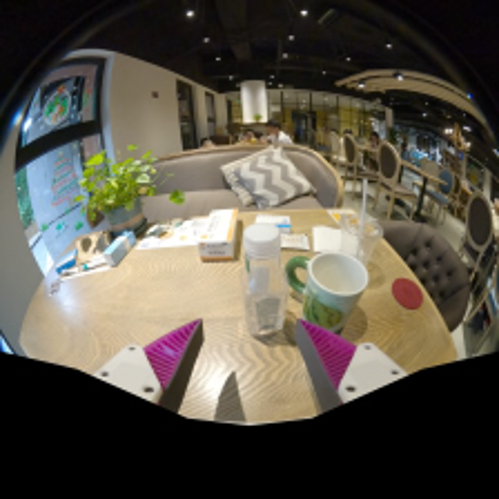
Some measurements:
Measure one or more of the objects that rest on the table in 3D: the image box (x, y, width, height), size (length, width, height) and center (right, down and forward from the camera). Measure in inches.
1. clear plastic bottle: [243, 225, 44, 111], [1.9, 1.6, 6.4], [0.7, 2.1, 9.4] in

